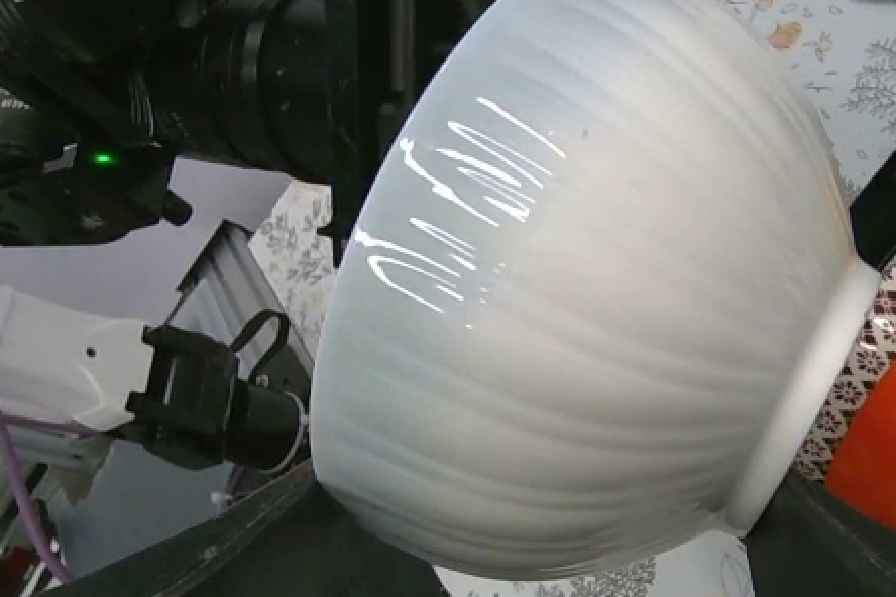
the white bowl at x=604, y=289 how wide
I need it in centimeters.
7.4 cm

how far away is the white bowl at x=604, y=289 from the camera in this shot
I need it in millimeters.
104 mm

